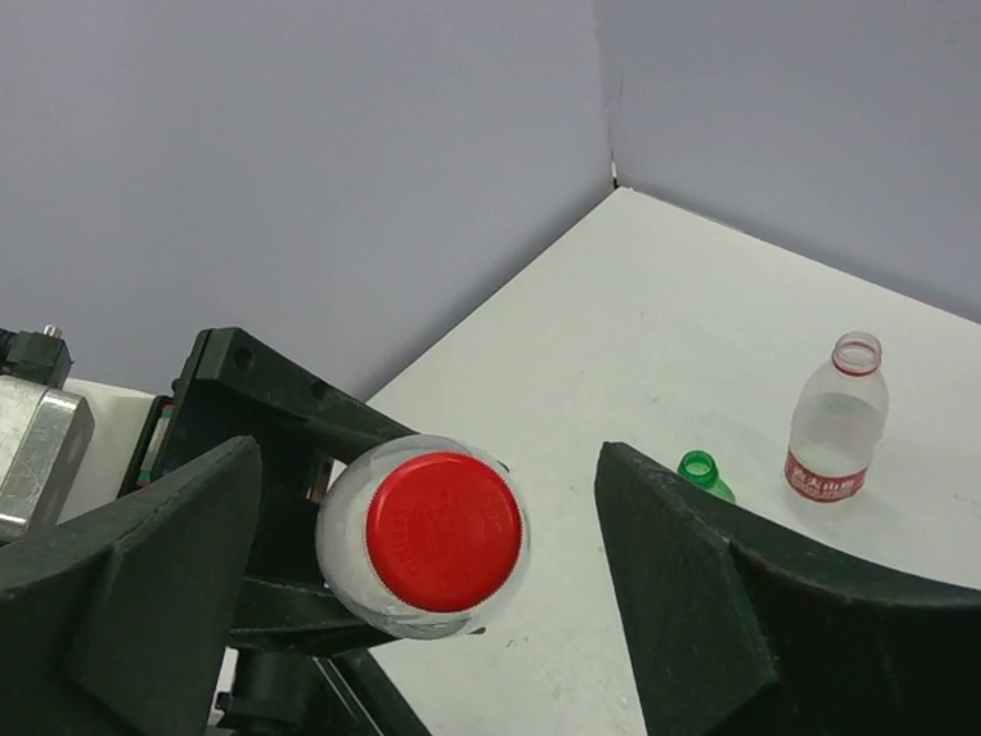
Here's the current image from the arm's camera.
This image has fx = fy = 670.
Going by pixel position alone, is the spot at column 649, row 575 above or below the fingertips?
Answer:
below
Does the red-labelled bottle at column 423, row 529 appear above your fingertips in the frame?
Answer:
no
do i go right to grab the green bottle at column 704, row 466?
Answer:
yes
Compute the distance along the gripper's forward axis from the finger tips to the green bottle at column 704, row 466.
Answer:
~0.199 meters
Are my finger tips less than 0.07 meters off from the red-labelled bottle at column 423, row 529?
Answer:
yes
